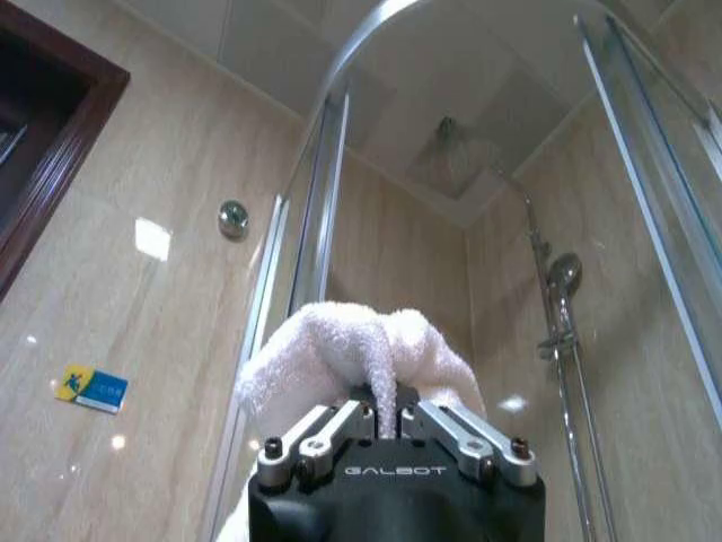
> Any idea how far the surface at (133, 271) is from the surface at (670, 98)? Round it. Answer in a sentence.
The distance is about 143 cm.
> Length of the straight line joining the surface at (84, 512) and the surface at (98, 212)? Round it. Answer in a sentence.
I get 58 cm.
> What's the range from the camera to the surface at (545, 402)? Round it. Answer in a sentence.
That's 115 cm.
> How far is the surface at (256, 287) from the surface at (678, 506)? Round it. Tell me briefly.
Roughly 114 cm.
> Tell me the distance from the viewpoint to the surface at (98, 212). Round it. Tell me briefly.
Somewhere near 101 cm.
